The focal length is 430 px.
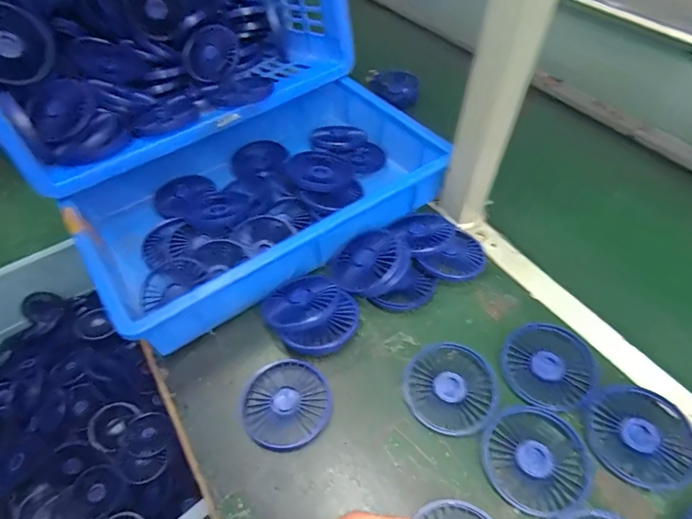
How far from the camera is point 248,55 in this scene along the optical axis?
0.714 m

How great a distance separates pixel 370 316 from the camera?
1.597 ft

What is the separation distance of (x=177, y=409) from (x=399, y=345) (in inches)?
9.35

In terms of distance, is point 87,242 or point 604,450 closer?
point 604,450

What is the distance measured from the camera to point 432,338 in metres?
0.463

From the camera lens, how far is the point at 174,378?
449 mm

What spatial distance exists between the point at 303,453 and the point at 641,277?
0.760m

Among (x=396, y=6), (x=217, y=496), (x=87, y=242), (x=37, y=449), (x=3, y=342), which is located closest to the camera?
(x=217, y=496)

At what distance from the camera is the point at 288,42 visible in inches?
28.65

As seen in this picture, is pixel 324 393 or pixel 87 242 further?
pixel 87 242

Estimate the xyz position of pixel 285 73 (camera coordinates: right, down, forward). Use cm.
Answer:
(-9.9, -30.1, 69.1)

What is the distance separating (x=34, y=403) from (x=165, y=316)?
2.155ft

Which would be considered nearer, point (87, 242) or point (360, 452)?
point (360, 452)

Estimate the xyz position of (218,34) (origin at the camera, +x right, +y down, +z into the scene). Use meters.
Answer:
(-0.200, -0.351, 0.665)

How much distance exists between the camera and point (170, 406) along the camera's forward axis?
1.419ft

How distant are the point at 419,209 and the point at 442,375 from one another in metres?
0.238

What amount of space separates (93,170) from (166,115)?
0.143 metres

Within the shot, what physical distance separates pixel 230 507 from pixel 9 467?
0.662 meters

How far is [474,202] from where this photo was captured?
53.9cm

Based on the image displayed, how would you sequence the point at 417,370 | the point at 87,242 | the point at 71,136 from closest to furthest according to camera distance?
the point at 417,370, the point at 87,242, the point at 71,136

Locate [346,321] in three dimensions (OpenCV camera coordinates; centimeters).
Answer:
(0.0, 6.4, 44.6)

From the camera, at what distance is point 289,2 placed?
688 millimetres

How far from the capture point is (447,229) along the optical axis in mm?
530
